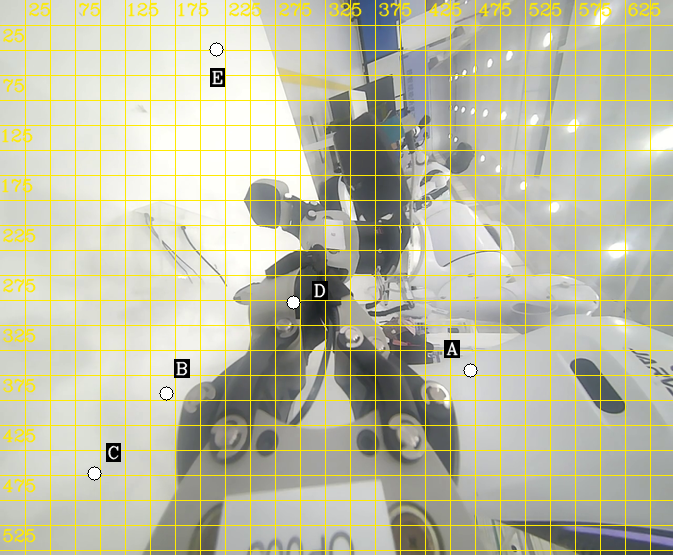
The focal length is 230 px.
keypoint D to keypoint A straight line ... 41.0 cm
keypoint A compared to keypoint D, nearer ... Keypoint D
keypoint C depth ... 20.6 cm
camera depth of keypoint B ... 27.0 cm
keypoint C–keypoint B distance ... 7.7 cm
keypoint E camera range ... 40.4 cm
